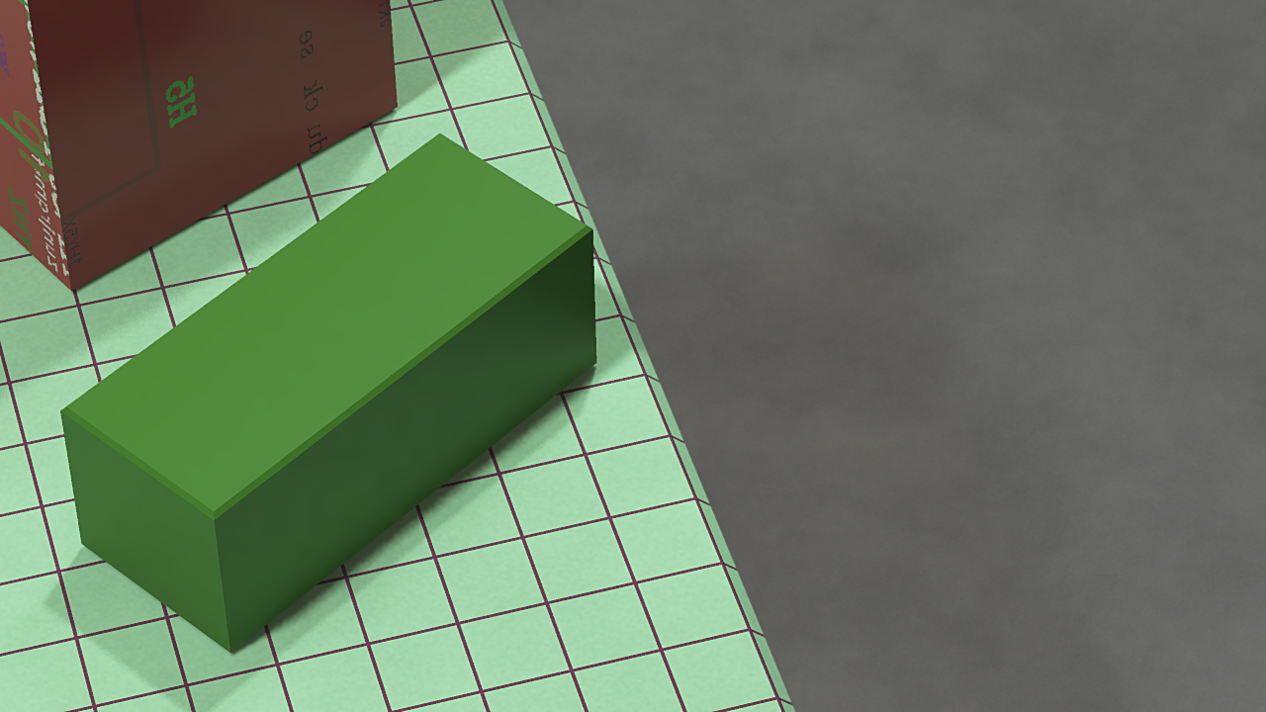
Is the surface at (1126, 216) farther from the camera than the block at (331, 390)? Yes.
Let me know the depth of the surface at (588, 336). From the viewpoint of this photo, the surface at (588, 336) is 59.3 cm away.
Which is the closer of the two, the surface at (1145, 360) or the surface at (521, 205)? Comparing the surface at (1145, 360) and the surface at (521, 205), the smaller distance from the camera belongs to the surface at (521, 205).
Say which is more distant from the camera: the surface at (430, 214) or the surface at (611, 248). As for the surface at (430, 214) and the surface at (611, 248), the farther away is the surface at (611, 248).
camera to the surface at (791, 280) distance pls Relative to the camera, the surface at (791, 280) sits at a depth of 156.9 cm.
